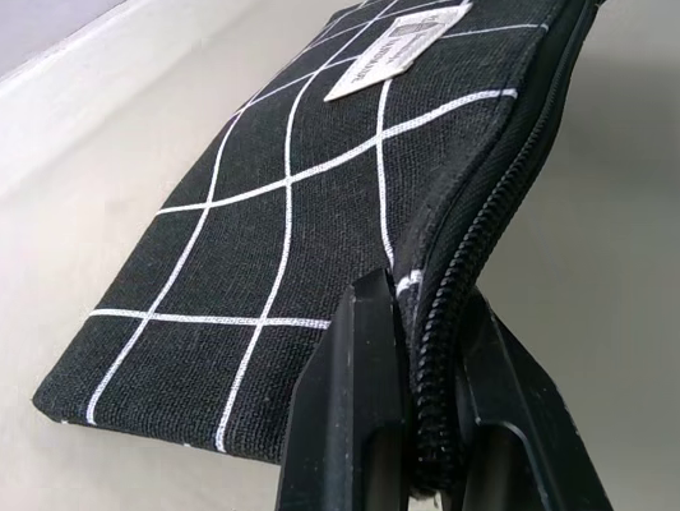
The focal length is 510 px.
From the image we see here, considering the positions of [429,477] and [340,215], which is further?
[340,215]

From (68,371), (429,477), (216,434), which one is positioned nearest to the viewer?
(429,477)

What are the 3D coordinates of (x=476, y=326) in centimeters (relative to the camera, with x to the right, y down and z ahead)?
(1.9, 1.0, 7.1)

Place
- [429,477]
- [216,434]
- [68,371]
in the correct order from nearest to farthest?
[429,477]
[216,434]
[68,371]

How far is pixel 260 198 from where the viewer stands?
0.151m

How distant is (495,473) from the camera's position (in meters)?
0.059

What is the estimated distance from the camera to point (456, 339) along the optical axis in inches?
2.69

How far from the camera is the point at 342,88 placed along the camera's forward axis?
6.16 inches

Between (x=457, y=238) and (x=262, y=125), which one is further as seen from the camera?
(x=262, y=125)

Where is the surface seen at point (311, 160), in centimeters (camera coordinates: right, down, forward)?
(-0.8, -2.7, 14.4)

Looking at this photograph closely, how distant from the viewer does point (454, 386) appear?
6.6 cm

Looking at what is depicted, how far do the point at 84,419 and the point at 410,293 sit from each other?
113 mm

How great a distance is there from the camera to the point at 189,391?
11.5 centimetres

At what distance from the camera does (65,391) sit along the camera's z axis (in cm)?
14.8

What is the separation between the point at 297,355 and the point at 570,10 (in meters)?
0.109

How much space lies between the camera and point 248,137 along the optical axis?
0.177 metres

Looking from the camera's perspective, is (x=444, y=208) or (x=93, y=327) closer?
(x=444, y=208)

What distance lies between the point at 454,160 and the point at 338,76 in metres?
0.087

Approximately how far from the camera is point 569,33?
119 millimetres

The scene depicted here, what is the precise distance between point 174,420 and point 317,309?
40 mm

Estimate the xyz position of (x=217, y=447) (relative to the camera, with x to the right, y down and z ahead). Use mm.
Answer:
(-25, 39, 103)
